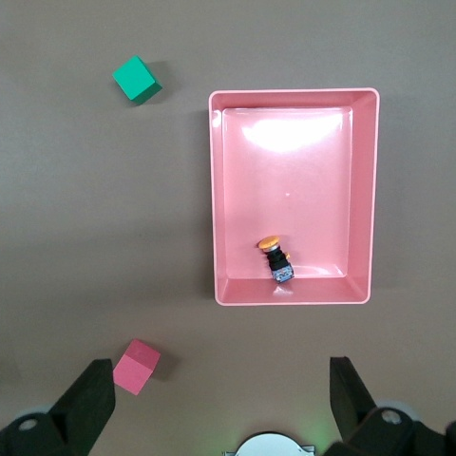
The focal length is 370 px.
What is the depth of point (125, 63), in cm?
55.9
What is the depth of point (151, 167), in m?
0.637
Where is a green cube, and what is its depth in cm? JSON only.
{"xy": [133, 76], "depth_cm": 56.3}
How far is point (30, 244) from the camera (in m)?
0.670
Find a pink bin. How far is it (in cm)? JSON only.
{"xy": [294, 152], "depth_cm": 62.5}
